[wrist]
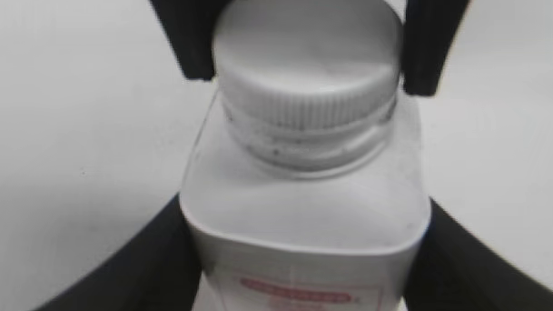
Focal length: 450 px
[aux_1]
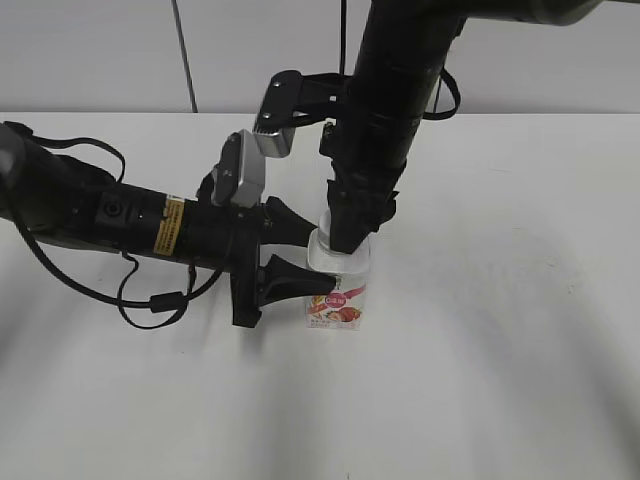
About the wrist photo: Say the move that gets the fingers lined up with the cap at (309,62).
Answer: Right: 1 mm / up: 54 mm
